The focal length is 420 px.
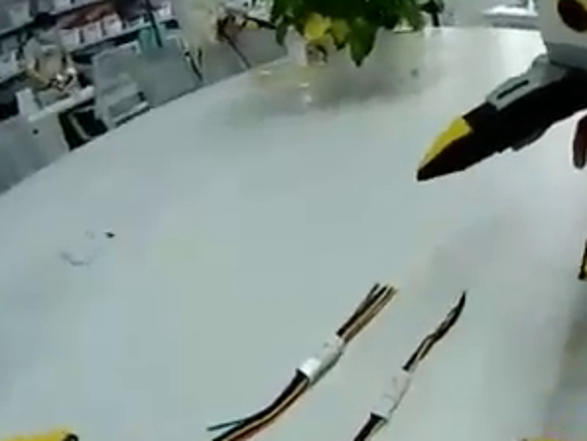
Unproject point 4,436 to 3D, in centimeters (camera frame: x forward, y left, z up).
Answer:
(22.7, 22.2, -15.8)

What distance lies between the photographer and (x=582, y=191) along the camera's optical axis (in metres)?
0.349

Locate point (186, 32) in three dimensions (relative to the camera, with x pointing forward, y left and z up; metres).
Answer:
(1.506, 0.429, 0.756)

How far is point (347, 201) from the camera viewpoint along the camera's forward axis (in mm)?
420

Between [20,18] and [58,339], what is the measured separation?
6132 mm

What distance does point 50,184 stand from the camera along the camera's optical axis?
30.48 inches

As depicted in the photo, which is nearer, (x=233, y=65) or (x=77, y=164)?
(x=77, y=164)

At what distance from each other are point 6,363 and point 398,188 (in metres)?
0.427

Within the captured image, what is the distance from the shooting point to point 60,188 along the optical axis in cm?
72.4

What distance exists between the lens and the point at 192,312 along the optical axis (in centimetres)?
31.7

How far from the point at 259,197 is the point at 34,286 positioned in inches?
11.22

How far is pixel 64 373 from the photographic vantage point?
0.920 ft

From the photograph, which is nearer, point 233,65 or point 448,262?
point 448,262

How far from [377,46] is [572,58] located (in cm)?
55.9

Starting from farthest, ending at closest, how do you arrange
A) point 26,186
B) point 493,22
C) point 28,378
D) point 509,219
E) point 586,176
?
point 493,22
point 26,186
point 586,176
point 509,219
point 28,378

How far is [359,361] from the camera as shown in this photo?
0.243 meters

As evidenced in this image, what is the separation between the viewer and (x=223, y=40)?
143.9cm

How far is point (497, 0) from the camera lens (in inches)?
166.36

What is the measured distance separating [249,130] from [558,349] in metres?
0.610

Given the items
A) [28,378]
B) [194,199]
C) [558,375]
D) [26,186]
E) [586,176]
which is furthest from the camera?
[26,186]

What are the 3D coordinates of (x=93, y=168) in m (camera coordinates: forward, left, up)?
(0.771, 0.405, 0.111)

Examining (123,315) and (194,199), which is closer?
(123,315)

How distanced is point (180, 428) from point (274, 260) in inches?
6.65
